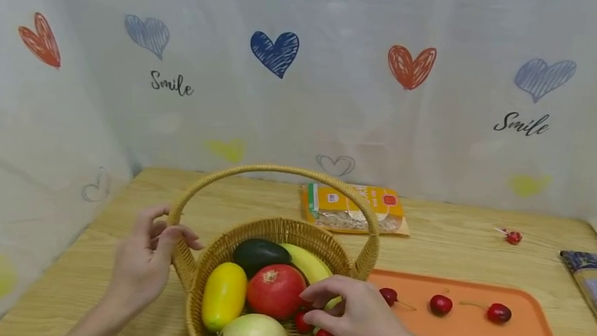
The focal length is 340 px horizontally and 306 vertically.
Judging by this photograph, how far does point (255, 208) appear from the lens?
2.246 ft

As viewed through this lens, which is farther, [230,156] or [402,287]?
[230,156]

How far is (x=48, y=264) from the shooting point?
1.816ft

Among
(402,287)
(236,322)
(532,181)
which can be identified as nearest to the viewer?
(236,322)

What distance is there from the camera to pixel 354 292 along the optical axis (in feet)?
1.152

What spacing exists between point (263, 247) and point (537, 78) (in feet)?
1.660

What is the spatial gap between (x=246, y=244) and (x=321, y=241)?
12.0 cm

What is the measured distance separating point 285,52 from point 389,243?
1.345 ft

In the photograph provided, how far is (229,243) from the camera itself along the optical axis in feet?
1.751

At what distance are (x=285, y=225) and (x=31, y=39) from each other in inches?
18.19

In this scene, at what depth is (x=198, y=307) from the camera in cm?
44.0

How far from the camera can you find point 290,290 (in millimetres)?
443

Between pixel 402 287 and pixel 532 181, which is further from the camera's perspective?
pixel 532 181

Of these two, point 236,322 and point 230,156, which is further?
point 230,156

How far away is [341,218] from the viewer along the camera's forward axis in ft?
2.130

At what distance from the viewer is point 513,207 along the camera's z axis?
71.3 cm

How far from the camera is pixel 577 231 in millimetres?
682

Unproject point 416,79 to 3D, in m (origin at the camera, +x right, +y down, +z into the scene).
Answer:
(0.187, -0.152, 0.554)

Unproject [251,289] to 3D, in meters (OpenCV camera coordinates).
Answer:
(-0.065, 0.185, 0.454)

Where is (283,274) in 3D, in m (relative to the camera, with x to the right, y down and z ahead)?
(-0.021, 0.163, 0.457)

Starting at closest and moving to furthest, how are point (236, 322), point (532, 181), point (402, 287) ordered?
point (236, 322) → point (402, 287) → point (532, 181)

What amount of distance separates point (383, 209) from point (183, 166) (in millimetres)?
453

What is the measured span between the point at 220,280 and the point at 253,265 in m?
0.059
